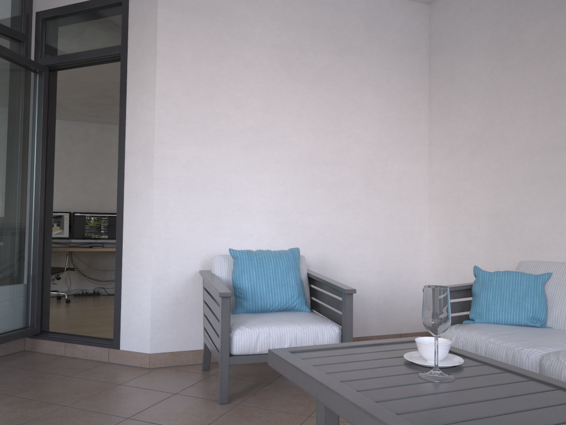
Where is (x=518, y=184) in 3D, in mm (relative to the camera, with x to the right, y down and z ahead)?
(1598, -193, 3324)

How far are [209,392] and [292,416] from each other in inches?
22.9

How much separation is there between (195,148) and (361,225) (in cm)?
144

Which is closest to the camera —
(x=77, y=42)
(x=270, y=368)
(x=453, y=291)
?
(x=453, y=291)

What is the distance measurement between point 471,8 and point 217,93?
2069mm

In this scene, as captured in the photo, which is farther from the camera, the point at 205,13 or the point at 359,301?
the point at 359,301

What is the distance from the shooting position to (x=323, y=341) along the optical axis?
2.80 m

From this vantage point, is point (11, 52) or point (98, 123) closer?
point (11, 52)

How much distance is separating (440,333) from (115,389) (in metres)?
2.06

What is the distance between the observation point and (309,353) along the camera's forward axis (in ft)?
5.98

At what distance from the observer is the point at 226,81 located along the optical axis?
11.6 feet

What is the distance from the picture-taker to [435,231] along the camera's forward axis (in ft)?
13.4

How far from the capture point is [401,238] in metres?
4.05

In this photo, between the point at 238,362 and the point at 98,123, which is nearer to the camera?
the point at 238,362

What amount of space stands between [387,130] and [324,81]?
677 mm

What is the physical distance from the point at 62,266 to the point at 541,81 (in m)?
6.84

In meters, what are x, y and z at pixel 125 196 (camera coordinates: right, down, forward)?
(-1.09, -0.11, 3.40)

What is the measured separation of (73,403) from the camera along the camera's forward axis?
2591mm

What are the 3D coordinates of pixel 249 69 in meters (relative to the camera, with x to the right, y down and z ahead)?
(-0.25, -1.05, 3.60)

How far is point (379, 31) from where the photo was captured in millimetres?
4041

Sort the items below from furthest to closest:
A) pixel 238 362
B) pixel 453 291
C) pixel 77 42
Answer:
pixel 77 42 > pixel 453 291 > pixel 238 362

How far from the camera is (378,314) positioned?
3.95 m

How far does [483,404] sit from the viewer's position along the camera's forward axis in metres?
1.31
